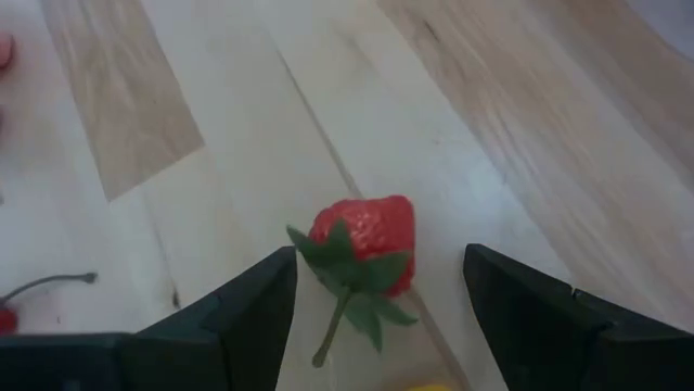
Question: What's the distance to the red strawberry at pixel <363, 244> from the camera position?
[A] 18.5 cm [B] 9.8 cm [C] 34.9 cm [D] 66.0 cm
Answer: B

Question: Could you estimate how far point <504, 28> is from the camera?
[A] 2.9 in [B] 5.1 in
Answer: B

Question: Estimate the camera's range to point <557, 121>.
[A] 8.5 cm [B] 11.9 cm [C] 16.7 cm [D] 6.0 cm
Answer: B

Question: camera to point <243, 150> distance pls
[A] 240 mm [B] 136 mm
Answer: B

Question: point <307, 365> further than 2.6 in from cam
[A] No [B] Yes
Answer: B

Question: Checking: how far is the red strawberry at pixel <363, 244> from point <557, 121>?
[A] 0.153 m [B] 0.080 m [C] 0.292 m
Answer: B

